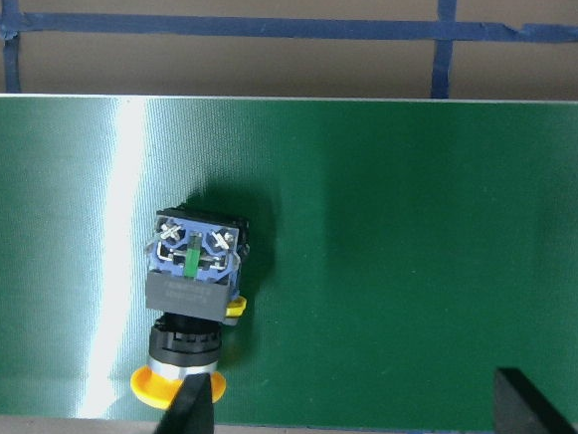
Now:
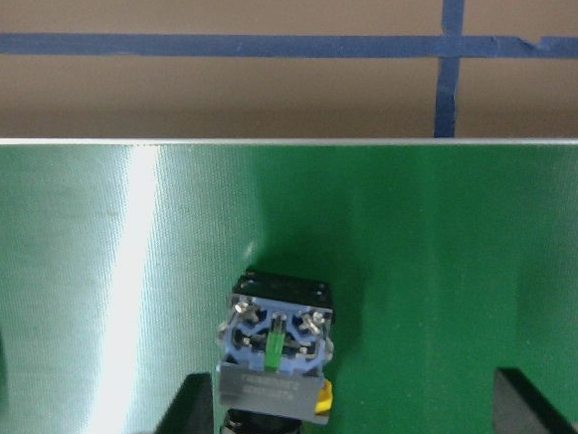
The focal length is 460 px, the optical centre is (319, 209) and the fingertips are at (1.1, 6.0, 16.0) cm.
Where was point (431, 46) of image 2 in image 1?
[428, 30]
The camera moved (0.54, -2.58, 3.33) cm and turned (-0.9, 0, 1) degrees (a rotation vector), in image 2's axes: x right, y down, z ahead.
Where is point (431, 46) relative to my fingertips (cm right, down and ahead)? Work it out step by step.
Match in image 1: (428, 30)
Lens distortion: small
Without the rotation = (428, 30) rotated by (0.9, 0, -1) degrees = (425, 20)
Parallax in y = 20 - 46 = -26 px
Pixels from centre = 20 - 209 = -189 px
Depth = (focal length · move down - pixels from centre · move ahead) / parallax = (460 · (-2.58) - (-189) · 3.33) / (-26) = (-1186.8 - (-629.37)) / (-26) = -557.43 / (-26) = 21.4 cm
Right of the camera = (x - centre x) · depth / focal length = (431 - 319) · 21.4 / 460 = 5.2 cm
Down from the camera = (y - centre y) · depth / focal length = (46 - 209) · 21.4 / 460 = -7.6 cm
From the fingertips = (right, down, depth) - fingertips = (5.2, -7.6, 21.4) - (1.1, 6.0, 16.0) = (4.1, -13.6, 5.4) cm
Would the fingertips close on that exact spot? no
